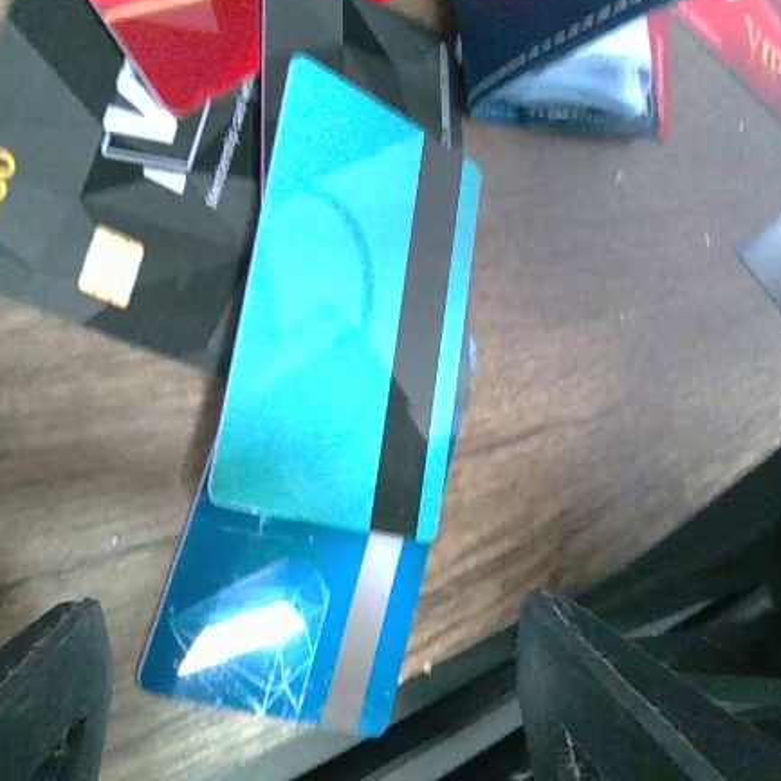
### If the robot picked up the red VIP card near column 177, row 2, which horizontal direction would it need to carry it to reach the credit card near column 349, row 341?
right

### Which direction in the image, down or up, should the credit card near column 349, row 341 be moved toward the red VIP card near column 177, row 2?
up

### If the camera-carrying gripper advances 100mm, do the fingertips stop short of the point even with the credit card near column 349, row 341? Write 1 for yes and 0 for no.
0

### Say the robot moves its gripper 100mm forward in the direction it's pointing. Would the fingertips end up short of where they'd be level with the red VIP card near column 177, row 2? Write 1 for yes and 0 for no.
0

